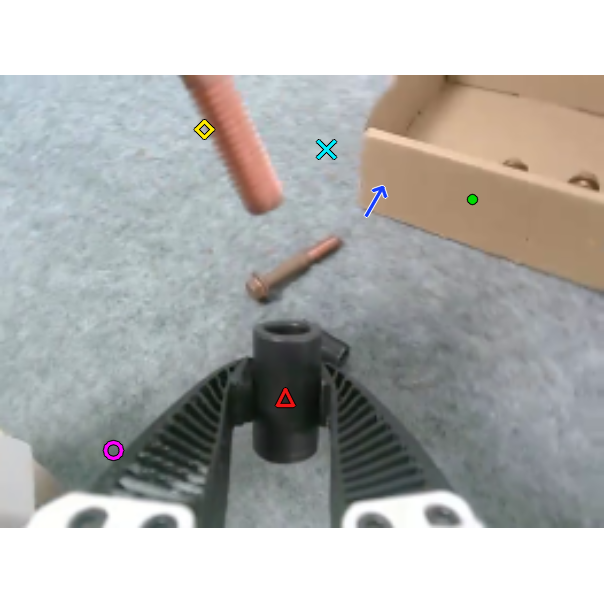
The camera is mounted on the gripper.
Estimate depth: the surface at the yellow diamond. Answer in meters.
0.391 meters
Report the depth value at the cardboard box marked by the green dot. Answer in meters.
0.267 meters
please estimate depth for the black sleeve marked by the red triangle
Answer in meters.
0.119 meters
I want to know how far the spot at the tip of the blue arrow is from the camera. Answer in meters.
0.301 meters
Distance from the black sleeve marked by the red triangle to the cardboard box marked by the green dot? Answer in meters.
0.204 meters
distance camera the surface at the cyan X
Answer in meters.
0.366 meters
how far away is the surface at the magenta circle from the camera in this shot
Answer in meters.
0.240 meters
